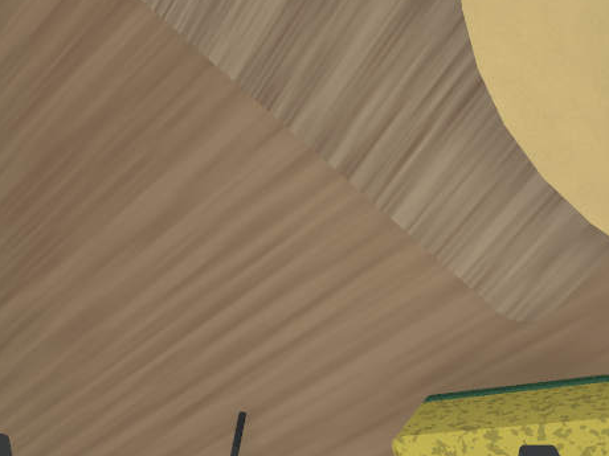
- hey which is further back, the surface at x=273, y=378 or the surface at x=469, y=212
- the surface at x=273, y=378
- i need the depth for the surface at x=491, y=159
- 0.182 m
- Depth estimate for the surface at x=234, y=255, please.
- 0.228 m
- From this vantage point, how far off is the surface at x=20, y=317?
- 0.283 m
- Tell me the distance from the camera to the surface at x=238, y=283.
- 0.228 m
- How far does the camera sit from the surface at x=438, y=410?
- 0.179 m
